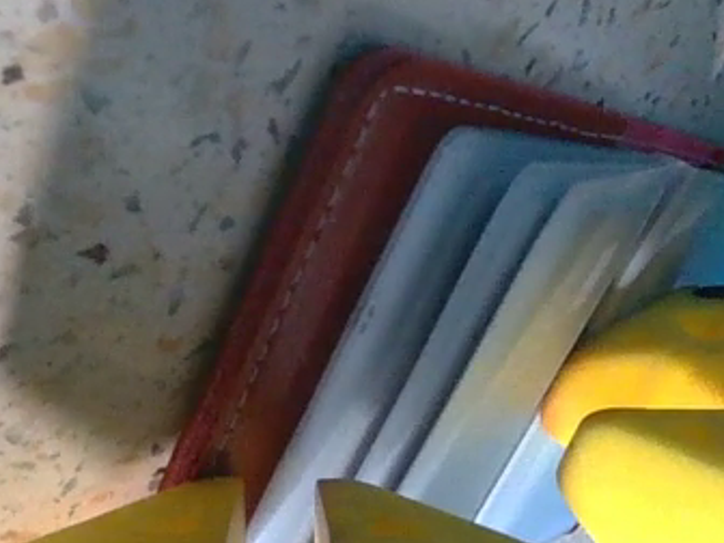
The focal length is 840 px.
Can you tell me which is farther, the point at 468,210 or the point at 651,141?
the point at 651,141

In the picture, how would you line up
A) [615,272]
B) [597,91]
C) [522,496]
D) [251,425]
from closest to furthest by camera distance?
[251,425]
[597,91]
[615,272]
[522,496]

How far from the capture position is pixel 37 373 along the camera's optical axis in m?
0.069

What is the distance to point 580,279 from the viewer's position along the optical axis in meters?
0.125

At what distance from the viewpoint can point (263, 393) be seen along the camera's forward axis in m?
0.086

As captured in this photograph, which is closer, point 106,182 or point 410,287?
point 106,182

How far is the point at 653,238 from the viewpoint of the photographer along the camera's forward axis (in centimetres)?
14.2

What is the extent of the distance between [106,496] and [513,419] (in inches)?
2.81

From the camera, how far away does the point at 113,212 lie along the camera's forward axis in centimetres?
6.5

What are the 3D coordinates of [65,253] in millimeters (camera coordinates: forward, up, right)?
(64, 1, -23)

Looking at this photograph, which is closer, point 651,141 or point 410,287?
point 410,287

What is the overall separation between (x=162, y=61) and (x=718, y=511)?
0.314 ft

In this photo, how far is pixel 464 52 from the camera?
3.44 inches

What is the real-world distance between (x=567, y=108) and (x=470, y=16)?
0.024m

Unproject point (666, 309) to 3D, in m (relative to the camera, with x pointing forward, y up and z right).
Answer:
(0.159, -0.006, 0.055)

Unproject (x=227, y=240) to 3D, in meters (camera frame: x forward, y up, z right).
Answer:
(0.077, 0.003, -0.013)

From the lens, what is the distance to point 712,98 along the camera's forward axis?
0.479ft

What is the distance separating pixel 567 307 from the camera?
0.128 m

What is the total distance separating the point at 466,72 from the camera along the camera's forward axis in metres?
0.083

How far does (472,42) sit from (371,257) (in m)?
0.025

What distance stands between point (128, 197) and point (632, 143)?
8.0 cm

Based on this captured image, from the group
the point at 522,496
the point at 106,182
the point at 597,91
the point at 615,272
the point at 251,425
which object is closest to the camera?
the point at 106,182
